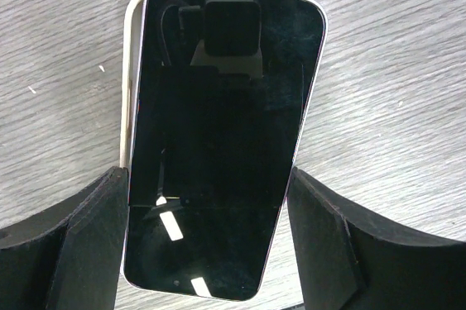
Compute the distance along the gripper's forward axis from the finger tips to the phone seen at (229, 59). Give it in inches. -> 1.0
